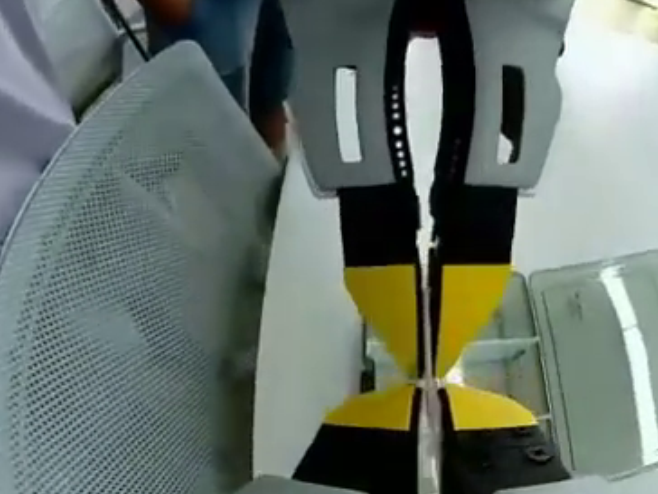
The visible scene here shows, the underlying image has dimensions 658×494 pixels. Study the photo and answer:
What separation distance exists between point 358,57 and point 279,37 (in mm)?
674

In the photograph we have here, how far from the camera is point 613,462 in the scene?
16.5 centimetres

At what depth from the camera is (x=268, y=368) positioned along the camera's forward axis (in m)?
0.273

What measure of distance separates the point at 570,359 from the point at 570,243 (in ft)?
0.452

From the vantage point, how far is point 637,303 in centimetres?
20.8

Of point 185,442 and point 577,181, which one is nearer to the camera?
point 185,442

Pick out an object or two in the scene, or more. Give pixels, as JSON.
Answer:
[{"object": "clear plastic fixture", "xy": [622, 364]}, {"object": "divider", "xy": [431, 473]}]

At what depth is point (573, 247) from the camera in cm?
30.3

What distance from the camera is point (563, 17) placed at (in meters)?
0.075

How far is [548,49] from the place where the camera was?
0.264 feet

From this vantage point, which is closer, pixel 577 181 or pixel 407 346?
pixel 407 346

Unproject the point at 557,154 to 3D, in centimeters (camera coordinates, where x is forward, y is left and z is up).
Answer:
(36.6, -25.6, 10.4)

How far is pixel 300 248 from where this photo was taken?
0.324m

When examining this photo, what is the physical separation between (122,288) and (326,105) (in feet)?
0.672

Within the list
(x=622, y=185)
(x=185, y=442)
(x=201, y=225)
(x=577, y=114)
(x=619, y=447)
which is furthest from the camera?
(x=577, y=114)

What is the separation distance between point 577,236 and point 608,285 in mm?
98

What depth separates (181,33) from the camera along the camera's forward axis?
0.494 metres

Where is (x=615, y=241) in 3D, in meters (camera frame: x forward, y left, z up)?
(0.301, -0.282, 0.000)
